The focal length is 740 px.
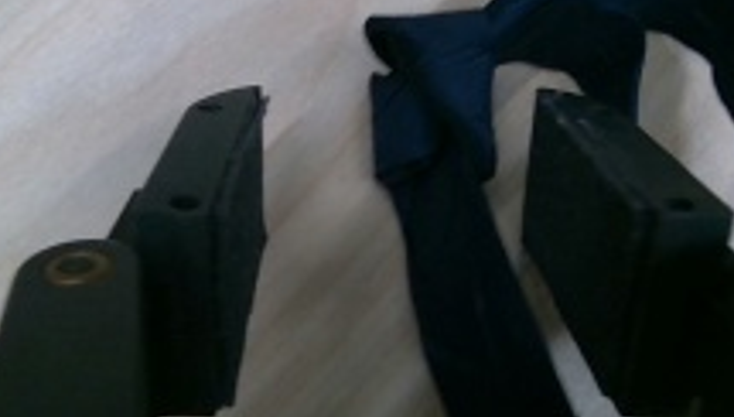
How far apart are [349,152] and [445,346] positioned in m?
0.03

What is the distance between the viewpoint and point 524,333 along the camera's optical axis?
0.296ft

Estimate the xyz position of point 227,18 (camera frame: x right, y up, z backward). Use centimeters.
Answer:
(-2.2, 2.9, -11.2)

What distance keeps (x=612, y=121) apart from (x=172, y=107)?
0.207 ft

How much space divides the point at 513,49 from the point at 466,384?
4.7cm

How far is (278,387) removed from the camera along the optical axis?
111 mm

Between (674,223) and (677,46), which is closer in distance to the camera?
(674,223)

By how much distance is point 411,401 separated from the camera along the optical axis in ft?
0.37

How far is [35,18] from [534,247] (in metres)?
0.08

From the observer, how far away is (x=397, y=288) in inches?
4.41

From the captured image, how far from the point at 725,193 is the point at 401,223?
0.05m

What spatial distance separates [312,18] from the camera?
0.369ft

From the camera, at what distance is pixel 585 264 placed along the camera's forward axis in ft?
0.28

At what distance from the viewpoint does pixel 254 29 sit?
0.368 ft

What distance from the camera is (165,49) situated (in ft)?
0.36

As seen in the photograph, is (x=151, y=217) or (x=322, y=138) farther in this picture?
(x=322, y=138)

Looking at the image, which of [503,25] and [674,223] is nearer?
[674,223]

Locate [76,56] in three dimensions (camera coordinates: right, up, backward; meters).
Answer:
(-0.045, 0.023, -0.111)

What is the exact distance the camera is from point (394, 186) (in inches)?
4.38

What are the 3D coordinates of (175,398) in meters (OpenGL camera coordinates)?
(-0.020, -0.020, -0.079)
